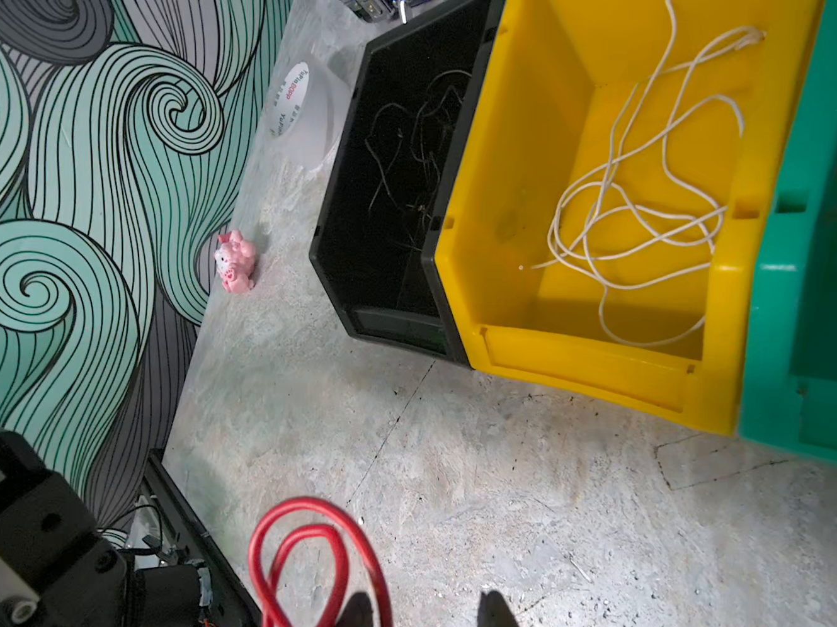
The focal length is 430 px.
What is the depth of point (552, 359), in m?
0.19
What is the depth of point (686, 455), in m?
0.18
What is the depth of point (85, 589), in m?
0.15
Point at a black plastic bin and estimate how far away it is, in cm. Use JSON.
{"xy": [416, 90], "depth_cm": 29.4}
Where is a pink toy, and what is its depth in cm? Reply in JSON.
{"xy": [236, 253], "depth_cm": 50.2}
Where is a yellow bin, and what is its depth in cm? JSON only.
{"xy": [576, 51], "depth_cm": 21.8}
